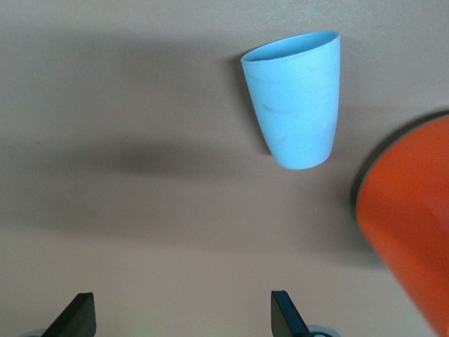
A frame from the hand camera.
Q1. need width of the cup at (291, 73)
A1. 2.7 in

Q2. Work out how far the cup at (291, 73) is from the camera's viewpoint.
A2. 8.7 in

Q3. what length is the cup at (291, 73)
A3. 4.6 in

